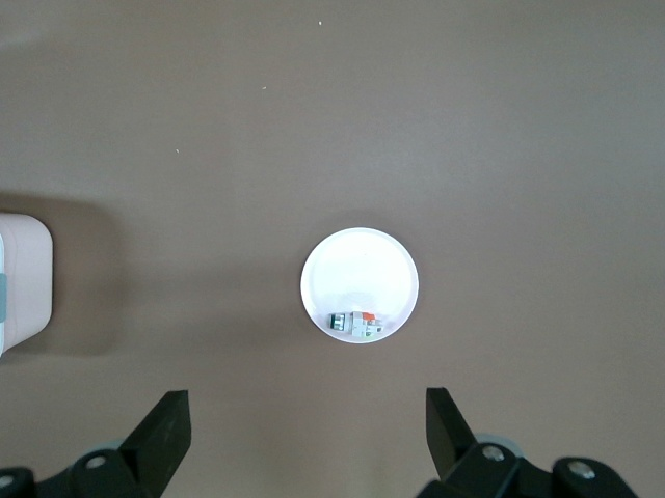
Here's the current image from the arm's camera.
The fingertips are 48.3 cm off the tabletop.
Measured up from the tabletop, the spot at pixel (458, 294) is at 0.0 cm.
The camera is 63.9 cm above the tabletop.
